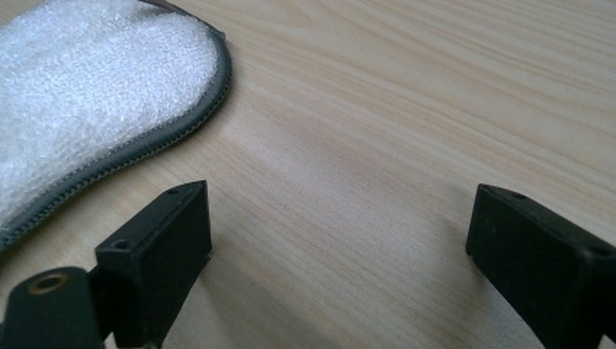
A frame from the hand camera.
What distance separates the point at 199,156 from the camera (m)? Just the number. 0.120
What's the camera depth reading for the point at 350,282 (m)? Just the number. 0.099
I want to know how far the point at 433,259 is from the camera. (Unit: m) Just the number. 0.102
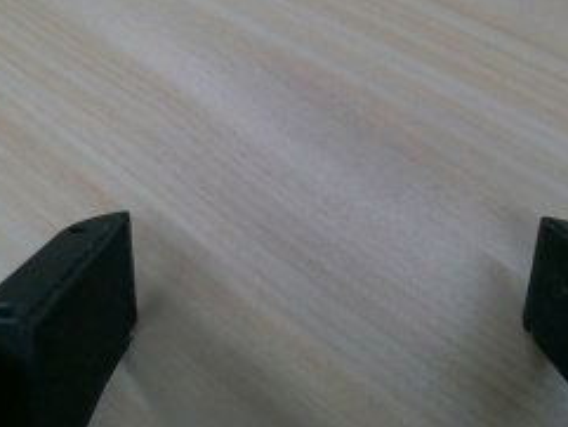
What distance separates the point at 133,326 from the camera (m)? Just the number. 0.115
What's the camera depth reading for the point at 420,338 (m)? Just the number. 0.112
I want to know how far the point at 260,421 is from the camera. (Unit: m) Just the number. 0.108
